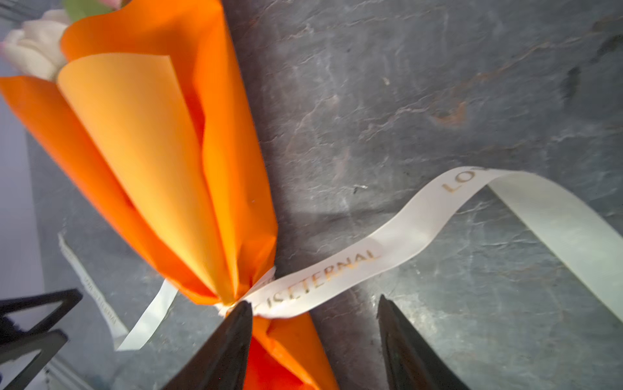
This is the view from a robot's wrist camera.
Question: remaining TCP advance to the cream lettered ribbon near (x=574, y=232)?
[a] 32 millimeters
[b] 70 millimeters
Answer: a

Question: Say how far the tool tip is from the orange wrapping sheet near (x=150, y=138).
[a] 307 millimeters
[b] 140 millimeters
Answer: b

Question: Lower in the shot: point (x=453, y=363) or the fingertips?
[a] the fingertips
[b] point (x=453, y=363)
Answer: b

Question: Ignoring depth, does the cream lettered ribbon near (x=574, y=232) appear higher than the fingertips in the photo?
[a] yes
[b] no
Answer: a

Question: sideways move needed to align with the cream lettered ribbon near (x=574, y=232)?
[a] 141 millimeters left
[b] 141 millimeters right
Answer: b

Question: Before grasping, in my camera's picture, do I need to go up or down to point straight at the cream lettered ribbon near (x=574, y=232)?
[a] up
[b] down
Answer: a

